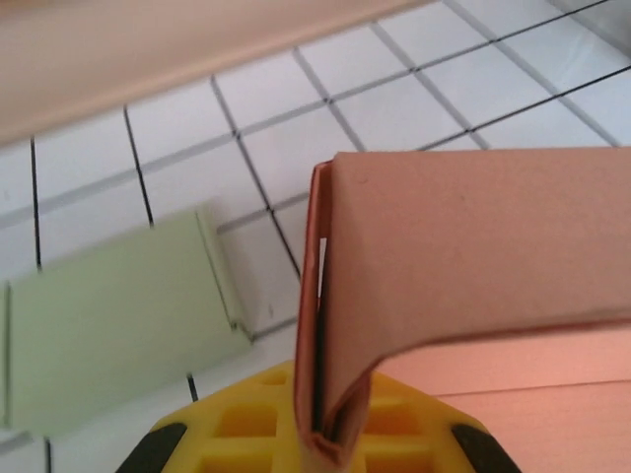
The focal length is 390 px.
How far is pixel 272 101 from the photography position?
1.328 feet

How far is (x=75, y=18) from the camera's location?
37.1 centimetres

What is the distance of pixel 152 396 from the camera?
266 millimetres

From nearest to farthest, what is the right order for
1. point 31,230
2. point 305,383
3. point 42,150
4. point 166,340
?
point 305,383 → point 166,340 → point 31,230 → point 42,150

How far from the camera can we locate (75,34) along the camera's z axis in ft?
1.251

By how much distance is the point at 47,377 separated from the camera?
0.779 feet

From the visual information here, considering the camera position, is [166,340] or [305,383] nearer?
[305,383]

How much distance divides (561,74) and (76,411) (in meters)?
0.504

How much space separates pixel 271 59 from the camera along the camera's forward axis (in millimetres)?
440

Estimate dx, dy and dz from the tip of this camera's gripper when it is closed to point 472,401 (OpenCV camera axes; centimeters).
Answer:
(5.3, 2.2, 4.0)

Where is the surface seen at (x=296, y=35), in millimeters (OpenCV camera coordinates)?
(-21, -239, 456)

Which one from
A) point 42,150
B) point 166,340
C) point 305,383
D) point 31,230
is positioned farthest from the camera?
point 42,150

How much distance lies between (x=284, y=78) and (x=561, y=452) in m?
0.398

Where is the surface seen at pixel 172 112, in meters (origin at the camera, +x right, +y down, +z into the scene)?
(-0.150, -0.133, 0.410)

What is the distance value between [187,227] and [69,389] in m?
0.126

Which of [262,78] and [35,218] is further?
[262,78]

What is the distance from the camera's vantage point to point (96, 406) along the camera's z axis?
247 mm

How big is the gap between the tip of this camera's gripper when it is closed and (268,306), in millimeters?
202

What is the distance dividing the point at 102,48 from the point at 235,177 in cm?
20.8

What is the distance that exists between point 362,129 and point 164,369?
0.267 meters

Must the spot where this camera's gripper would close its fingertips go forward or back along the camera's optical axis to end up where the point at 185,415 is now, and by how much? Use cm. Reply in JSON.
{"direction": "back", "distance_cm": 2.7}

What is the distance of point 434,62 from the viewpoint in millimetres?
416

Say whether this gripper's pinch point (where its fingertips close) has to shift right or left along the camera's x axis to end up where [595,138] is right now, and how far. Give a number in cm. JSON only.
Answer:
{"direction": "right", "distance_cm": 25.0}

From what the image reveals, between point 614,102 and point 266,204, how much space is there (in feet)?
1.109

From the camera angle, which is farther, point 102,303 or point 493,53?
point 493,53

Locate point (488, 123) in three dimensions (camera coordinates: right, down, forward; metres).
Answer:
(0.165, -0.109, 0.365)

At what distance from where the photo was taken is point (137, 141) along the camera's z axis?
0.393 meters
